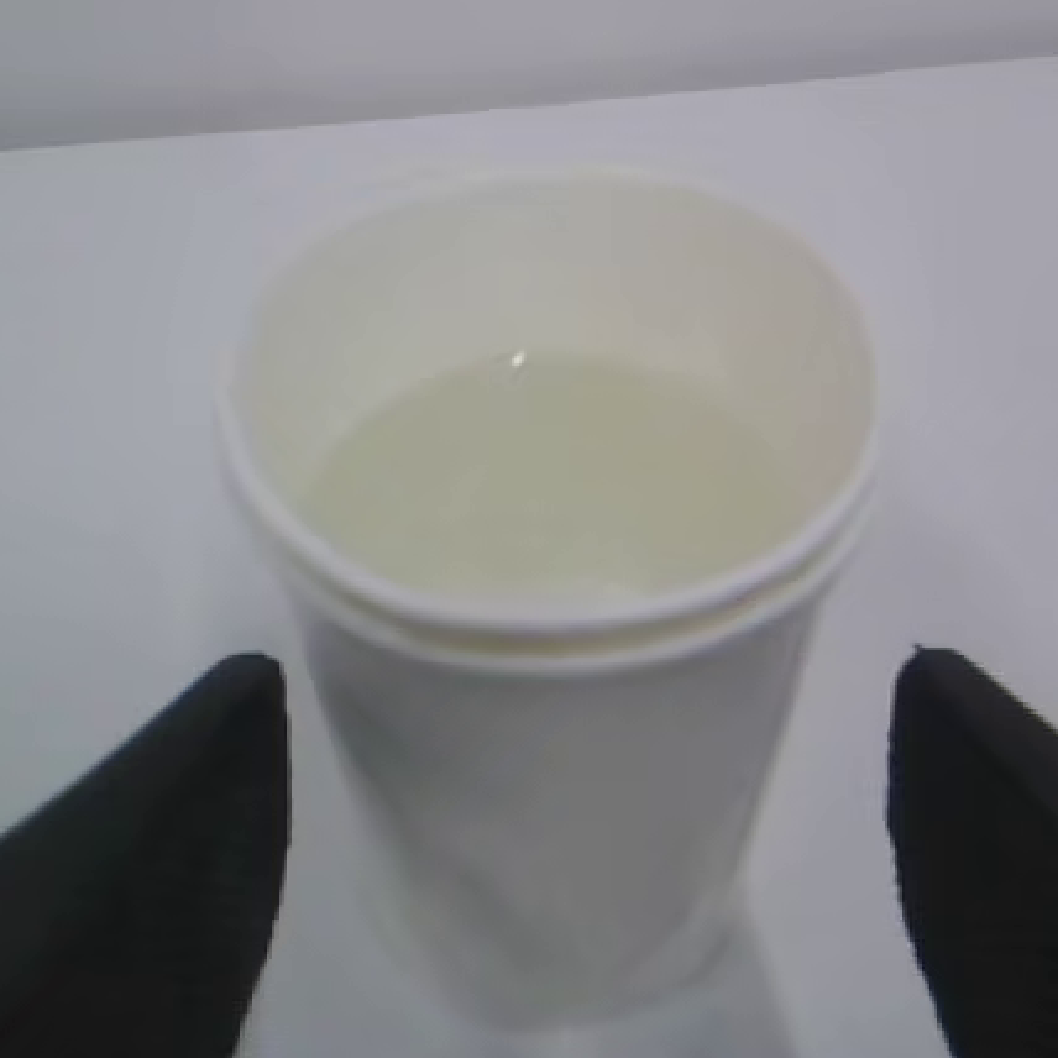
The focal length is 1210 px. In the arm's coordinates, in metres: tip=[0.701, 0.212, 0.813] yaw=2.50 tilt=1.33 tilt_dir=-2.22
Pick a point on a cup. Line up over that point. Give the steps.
Cup: at (554, 839)
Spot straight below the gripper: (572, 1015)
Error right in the picture ≈ -0.003 m
Error up in the picture ≈ 0.024 m
Picture right, in the arm's axes = (cos(yaw), sin(yaw)) = (cos(2.50), sin(2.50)) = (-0.801, 0.598)
Picture up, in the arm's axes = (-sin(yaw), cos(yaw)) = (-0.598, -0.801)
Move = error right × picture right + error up × picture up = -0.003 × (-0.801, 0.598) + 0.024 × (-0.598, -0.801) = (-0.012, -0.021) m
Goal = tip + move = (0.701, 0.212) + (-0.012, -0.021) = (0.689, 0.191) m
Distance to move = √((-0.012)² + (-0.021)²) = 0.024 m
Lined up to begin with (within 0.02 m)? 0.024 ≥ 0.02, so no
